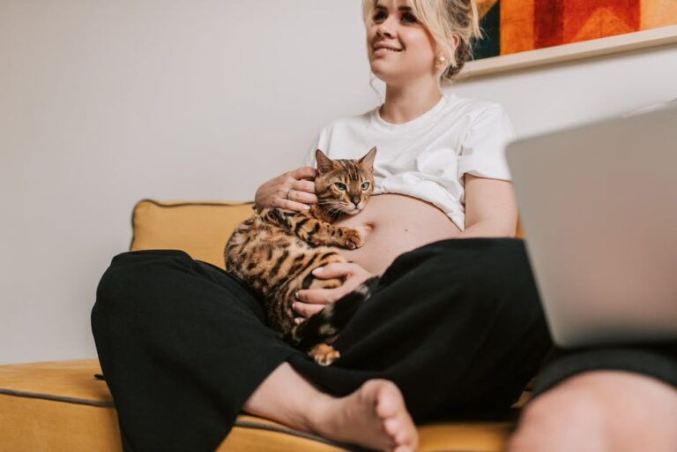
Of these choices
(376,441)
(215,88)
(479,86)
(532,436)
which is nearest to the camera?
(532,436)

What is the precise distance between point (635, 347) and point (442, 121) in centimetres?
91

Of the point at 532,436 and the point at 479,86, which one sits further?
the point at 479,86

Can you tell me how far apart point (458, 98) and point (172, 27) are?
4.31 feet

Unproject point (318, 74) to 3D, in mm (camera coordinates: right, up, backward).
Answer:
(-65, 499, -2158)

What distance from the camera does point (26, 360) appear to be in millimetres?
2691

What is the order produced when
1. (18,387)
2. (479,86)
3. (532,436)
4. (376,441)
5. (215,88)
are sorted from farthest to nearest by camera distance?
(215,88) → (479,86) → (18,387) → (376,441) → (532,436)

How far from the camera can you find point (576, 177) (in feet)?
2.04

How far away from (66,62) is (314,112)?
3.95ft

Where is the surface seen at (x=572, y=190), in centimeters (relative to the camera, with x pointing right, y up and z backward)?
(23, 3, -63)

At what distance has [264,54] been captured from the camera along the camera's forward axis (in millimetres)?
2271

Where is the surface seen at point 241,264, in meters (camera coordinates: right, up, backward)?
(-0.20, -0.08, -1.37)

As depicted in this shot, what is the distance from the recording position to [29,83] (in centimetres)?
277

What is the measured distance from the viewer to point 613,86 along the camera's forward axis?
1.64m

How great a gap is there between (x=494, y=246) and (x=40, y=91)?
242cm

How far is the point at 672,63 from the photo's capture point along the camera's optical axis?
156cm

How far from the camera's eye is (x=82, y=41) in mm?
2664

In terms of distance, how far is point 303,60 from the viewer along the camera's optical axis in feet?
7.18

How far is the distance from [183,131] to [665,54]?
161 centimetres

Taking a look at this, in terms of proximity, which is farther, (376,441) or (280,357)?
(280,357)

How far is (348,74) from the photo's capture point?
6.89ft

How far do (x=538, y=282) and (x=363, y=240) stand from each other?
69 cm

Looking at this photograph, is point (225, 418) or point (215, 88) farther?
point (215, 88)
